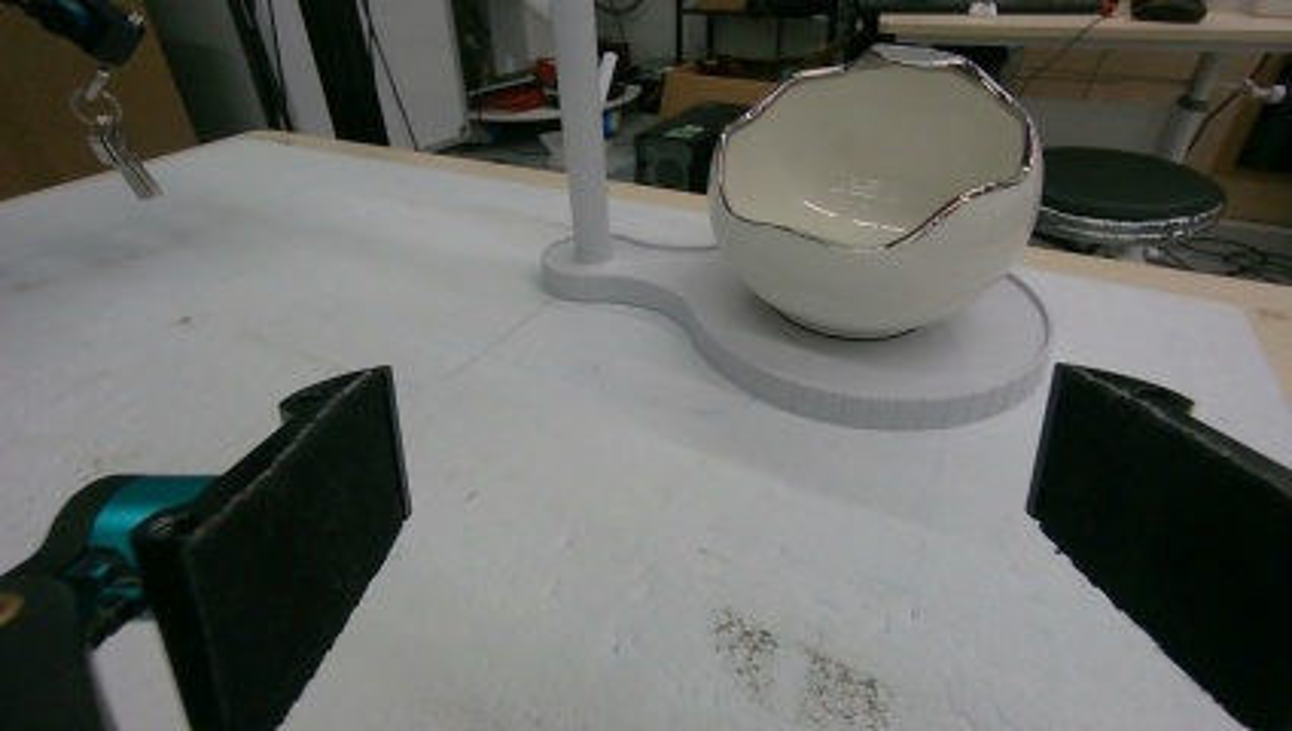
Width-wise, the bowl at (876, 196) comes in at 12.1cm.
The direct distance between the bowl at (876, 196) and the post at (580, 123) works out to 14.4cm.
